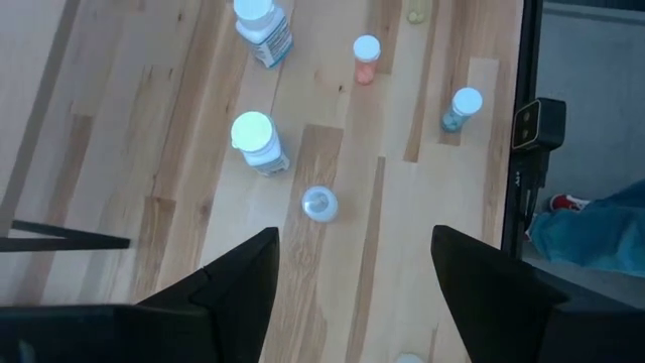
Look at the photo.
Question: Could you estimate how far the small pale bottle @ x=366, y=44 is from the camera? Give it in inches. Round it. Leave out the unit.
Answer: 13

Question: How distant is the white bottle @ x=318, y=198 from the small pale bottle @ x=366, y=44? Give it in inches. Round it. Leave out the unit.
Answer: 6

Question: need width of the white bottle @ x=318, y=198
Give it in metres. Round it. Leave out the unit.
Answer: 0.03

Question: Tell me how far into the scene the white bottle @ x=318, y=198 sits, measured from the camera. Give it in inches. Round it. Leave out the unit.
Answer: 12

